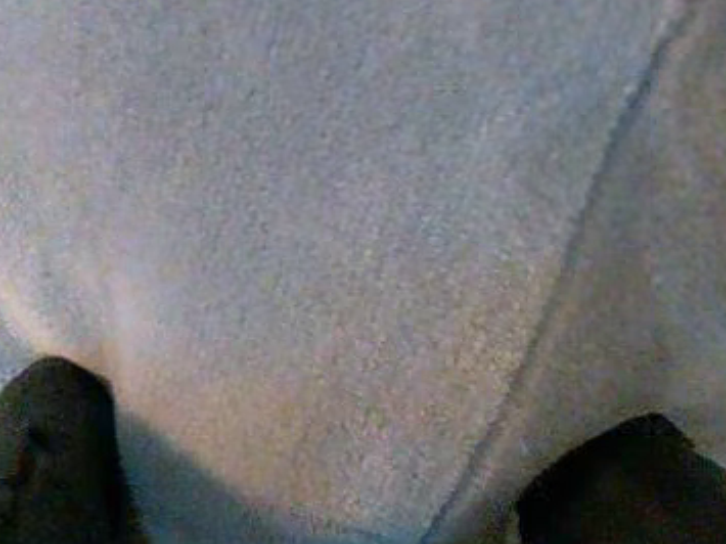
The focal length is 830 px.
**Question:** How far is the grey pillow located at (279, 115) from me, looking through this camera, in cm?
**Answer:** I'd estimate 6.6 centimeters.

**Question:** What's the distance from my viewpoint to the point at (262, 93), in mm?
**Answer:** Around 66 millimeters.

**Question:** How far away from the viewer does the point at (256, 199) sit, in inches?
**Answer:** Maybe 2.7 inches.

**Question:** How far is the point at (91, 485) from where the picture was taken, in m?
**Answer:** Approximately 0.072 meters.

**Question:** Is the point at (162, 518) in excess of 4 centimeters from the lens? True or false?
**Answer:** true

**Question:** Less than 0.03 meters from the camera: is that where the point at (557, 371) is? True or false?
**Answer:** false

